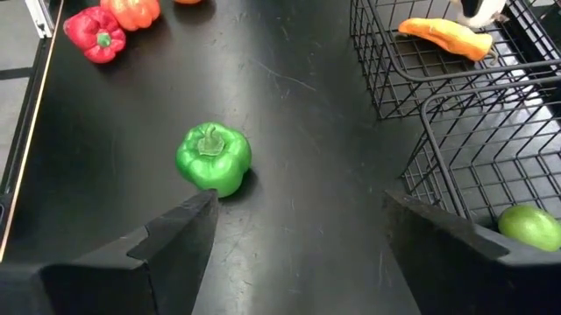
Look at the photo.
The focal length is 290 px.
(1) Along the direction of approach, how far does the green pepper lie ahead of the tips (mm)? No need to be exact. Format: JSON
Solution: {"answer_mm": 168}
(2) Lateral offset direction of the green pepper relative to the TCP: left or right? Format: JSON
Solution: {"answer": "left"}
